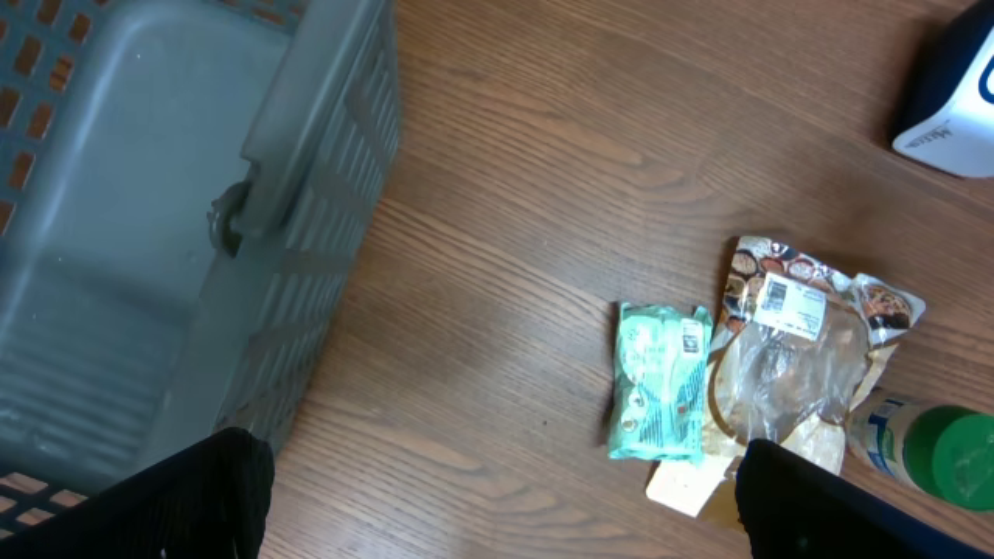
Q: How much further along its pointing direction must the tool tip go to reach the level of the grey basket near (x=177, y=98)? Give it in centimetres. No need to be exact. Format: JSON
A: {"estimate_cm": 33}
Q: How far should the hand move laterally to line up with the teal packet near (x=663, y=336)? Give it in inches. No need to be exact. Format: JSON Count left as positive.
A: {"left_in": -5}
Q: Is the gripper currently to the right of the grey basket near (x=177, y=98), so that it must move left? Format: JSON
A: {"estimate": true}
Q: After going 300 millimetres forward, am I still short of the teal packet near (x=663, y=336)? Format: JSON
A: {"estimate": false}
